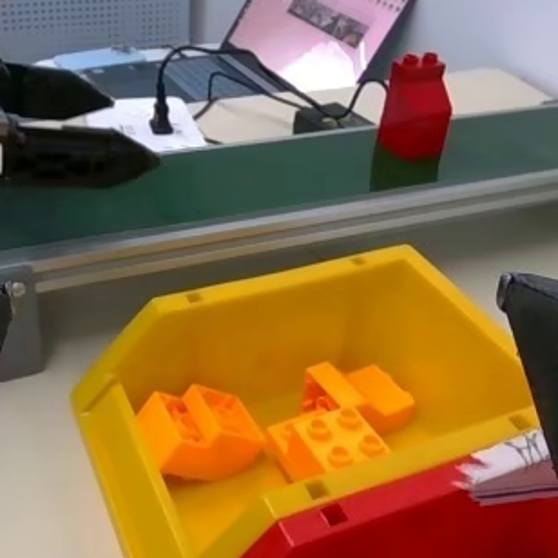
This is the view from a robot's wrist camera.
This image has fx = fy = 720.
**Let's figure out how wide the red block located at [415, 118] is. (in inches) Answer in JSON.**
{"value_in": 1.6}

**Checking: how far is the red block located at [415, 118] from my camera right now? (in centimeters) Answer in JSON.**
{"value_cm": 45.1}

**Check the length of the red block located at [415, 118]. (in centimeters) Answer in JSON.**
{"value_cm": 6.7}

